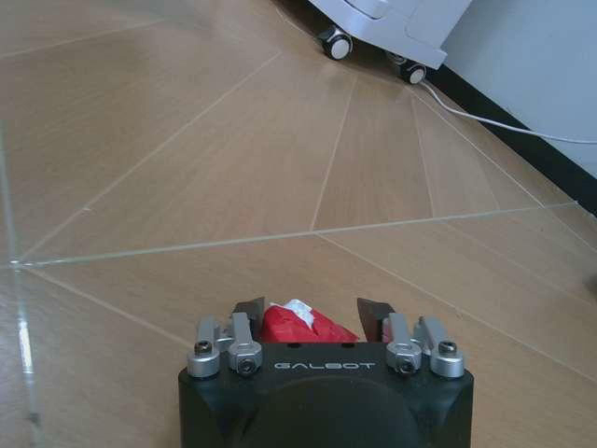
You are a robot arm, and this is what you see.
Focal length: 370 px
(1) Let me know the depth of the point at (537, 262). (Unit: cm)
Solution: Looks like 48.7 cm.
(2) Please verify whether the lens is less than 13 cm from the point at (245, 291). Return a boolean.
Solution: false
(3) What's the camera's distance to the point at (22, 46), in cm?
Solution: Roughly 32.2 cm.
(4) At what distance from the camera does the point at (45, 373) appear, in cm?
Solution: It's about 15.9 cm away.
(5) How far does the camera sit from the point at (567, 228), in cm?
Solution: I'd estimate 66.0 cm.
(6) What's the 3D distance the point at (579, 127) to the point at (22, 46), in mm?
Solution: 1036 mm or so.
